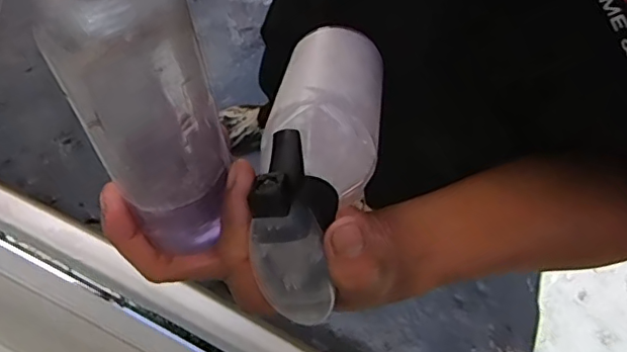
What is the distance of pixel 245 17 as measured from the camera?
1539 millimetres

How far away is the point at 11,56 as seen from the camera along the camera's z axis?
4.907ft

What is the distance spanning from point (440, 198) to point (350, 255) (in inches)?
5.68

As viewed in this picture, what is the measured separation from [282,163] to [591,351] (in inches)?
52.62

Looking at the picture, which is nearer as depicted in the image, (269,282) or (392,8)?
(269,282)

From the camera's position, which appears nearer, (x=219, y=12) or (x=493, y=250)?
(x=493, y=250)

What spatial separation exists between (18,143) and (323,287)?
1421mm

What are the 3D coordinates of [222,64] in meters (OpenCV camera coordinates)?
(-0.240, -0.296, 1.493)

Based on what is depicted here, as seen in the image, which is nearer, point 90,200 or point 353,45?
point 353,45

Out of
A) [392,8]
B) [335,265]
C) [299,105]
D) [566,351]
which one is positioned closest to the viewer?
[335,265]

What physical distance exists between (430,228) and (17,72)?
144.8 centimetres

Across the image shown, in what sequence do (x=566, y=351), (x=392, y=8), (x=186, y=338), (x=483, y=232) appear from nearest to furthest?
(x=483, y=232) → (x=392, y=8) → (x=186, y=338) → (x=566, y=351)

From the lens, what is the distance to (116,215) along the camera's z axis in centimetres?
25.9

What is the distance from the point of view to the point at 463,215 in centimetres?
36.8

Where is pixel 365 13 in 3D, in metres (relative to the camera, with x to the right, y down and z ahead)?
(0.038, -0.119, 0.412)

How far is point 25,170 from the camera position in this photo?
144.5 centimetres

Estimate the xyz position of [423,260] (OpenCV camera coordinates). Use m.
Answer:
(0.070, 0.054, 0.362)

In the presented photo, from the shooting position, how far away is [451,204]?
372mm

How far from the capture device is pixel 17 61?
1.497 m

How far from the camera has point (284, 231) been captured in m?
0.247

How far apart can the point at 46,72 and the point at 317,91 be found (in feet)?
4.497

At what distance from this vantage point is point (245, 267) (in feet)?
0.870

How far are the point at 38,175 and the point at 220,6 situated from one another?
654 millimetres
